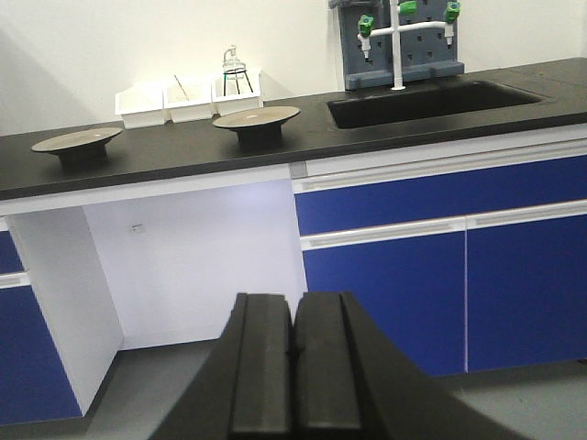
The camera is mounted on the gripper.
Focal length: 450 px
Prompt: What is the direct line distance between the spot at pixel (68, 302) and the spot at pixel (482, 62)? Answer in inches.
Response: 61.8 in

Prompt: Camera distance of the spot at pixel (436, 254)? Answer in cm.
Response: 109.4 cm

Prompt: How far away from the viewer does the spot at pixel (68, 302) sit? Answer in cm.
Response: 127.3 cm

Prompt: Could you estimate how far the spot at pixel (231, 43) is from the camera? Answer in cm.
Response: 160.6 cm

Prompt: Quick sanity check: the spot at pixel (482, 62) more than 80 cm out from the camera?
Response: Yes

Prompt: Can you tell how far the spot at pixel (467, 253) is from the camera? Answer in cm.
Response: 109.3 cm

